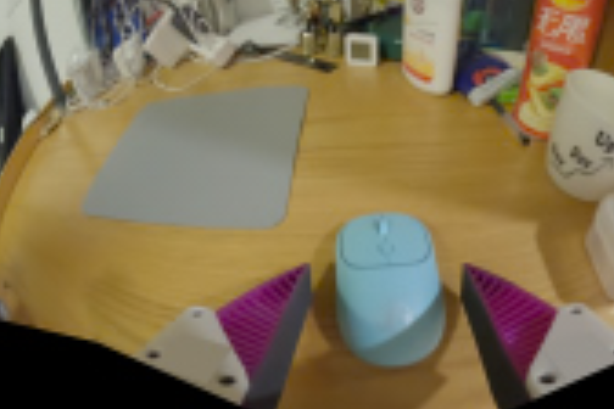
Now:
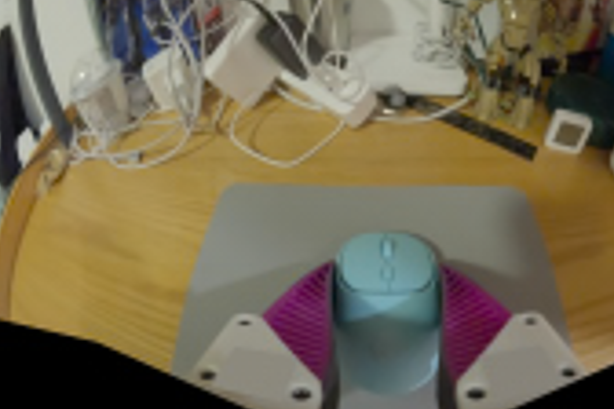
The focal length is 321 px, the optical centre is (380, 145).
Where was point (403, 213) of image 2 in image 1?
[225, 103]
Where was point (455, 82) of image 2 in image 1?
[292, 33]
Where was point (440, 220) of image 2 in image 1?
[243, 104]
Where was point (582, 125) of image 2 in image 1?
[369, 42]
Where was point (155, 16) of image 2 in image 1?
[121, 19]
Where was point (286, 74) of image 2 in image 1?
[192, 45]
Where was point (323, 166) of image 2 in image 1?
[196, 88]
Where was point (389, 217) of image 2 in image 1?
[217, 105]
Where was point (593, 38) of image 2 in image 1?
out of view
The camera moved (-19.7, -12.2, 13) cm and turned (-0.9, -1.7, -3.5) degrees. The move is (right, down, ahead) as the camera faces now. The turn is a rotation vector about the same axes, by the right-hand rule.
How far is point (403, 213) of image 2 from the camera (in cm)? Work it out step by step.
In image 1: (225, 103)
Lens distortion: too large to triangulate
Estimated depth ≈ 24.1 cm
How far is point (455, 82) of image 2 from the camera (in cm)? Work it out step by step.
In image 1: (292, 33)
Lens distortion: too large to triangulate
Estimated depth ≈ 35.0 cm
